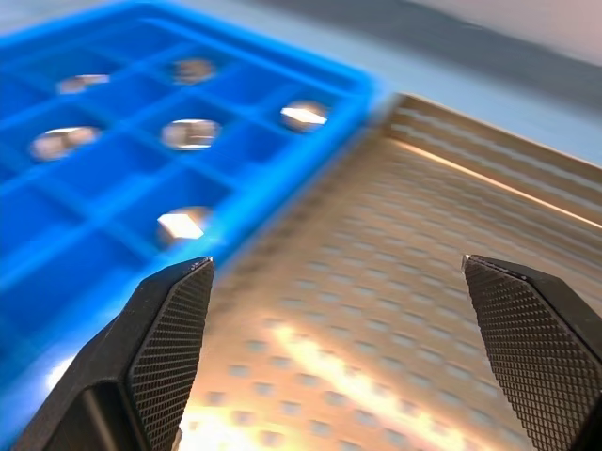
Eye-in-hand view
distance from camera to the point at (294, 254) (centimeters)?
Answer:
22.1 centimeters
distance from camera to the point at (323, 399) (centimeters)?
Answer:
17.2 centimeters
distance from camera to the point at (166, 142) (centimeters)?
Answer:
24.8 centimeters
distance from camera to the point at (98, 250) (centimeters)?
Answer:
18.6 centimeters
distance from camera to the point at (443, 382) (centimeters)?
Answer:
18.4 centimeters
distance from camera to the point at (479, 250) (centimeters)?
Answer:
24.5 centimeters
